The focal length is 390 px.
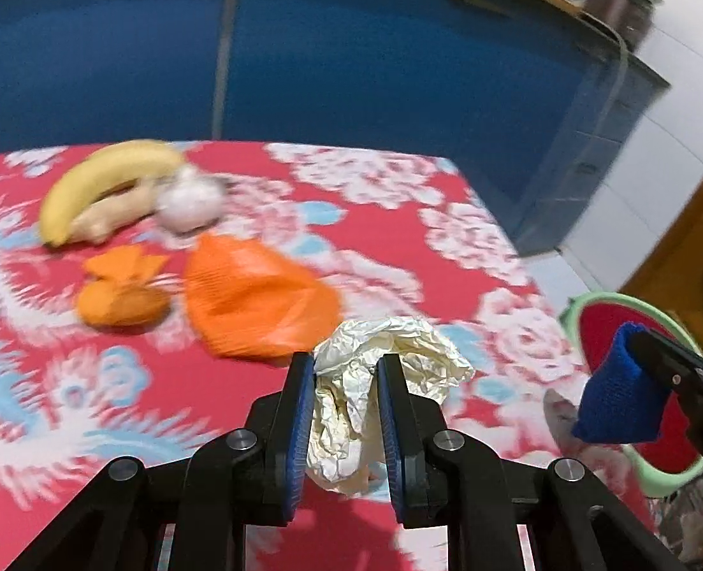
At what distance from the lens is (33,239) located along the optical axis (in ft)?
0.752

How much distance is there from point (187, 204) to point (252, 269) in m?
0.085

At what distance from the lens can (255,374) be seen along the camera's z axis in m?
0.216

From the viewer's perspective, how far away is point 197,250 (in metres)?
0.227

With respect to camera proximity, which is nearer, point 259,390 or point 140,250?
point 259,390

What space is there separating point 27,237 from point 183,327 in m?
0.163

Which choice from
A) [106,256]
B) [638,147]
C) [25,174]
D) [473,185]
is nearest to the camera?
[106,256]

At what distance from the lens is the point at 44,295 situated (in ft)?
0.671

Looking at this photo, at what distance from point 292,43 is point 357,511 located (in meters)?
0.518

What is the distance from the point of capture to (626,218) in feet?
3.581

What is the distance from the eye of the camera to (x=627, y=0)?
2.263 feet

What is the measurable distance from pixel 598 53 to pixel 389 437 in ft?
3.194

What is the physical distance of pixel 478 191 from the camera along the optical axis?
0.865 m

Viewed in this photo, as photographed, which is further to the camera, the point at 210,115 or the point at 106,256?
the point at 210,115

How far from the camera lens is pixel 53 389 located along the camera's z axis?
0.170 m

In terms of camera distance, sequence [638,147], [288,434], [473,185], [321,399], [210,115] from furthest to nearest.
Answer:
[638,147] → [473,185] → [210,115] → [321,399] → [288,434]

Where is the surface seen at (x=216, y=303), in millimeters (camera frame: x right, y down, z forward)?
(-78, 11, 219)

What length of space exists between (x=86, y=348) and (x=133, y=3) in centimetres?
39.1

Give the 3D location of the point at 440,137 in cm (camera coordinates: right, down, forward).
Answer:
(16.7, -27.5, 68.9)

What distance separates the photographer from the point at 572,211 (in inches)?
46.63

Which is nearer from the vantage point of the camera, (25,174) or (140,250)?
(140,250)

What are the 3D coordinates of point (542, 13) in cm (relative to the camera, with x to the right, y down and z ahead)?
(35.3, -49.2, 53.1)

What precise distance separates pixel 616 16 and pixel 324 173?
1.095 metres
